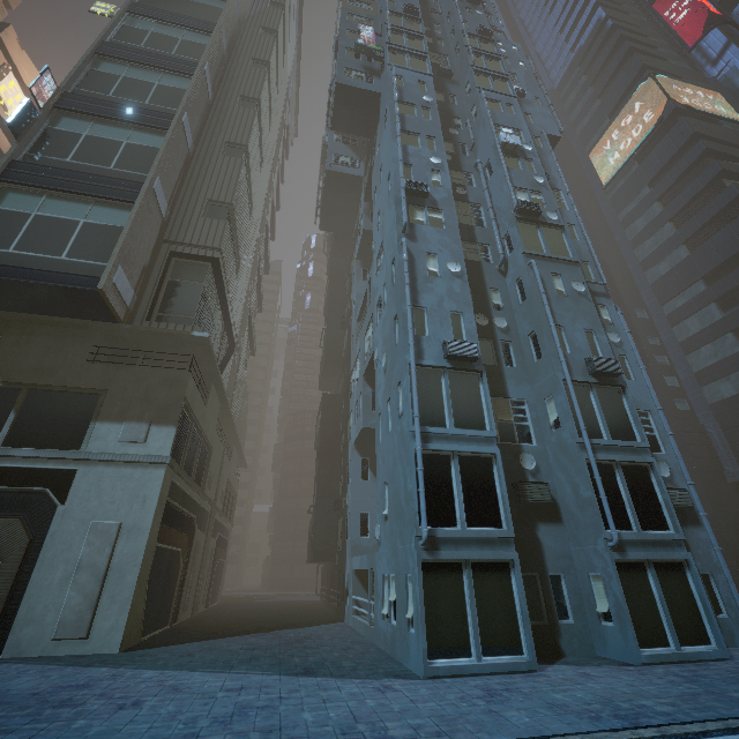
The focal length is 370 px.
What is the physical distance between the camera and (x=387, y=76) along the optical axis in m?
22.5

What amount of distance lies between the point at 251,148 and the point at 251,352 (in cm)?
2026

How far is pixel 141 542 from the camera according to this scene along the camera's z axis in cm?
1327

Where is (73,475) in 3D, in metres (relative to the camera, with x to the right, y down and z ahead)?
(-11.14, 3.97, 13.90)

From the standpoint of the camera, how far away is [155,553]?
14.5 metres

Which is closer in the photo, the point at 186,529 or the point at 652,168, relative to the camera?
the point at 186,529

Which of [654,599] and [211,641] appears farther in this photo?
[211,641]

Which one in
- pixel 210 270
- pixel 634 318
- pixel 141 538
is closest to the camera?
pixel 141 538

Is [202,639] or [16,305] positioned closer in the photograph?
[202,639]

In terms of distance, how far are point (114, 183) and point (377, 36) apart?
23.6 meters

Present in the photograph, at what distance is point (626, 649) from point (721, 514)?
869 inches

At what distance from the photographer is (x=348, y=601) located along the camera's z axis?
748 inches

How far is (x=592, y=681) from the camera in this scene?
839 centimetres

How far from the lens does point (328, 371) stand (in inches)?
1292

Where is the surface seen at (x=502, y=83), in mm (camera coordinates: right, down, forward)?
(9328, -19989, 25844)

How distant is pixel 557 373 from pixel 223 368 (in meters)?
20.0

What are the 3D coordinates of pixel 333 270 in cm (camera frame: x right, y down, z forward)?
(-355, -964, 3609)

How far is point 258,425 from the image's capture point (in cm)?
7638

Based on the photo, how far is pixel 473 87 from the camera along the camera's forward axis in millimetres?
24547

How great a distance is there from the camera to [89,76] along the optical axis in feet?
69.0

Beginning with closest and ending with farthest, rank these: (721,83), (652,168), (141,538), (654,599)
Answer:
1. (654,599)
2. (141,538)
3. (652,168)
4. (721,83)

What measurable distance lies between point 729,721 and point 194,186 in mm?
28681

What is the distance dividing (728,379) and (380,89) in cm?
3235
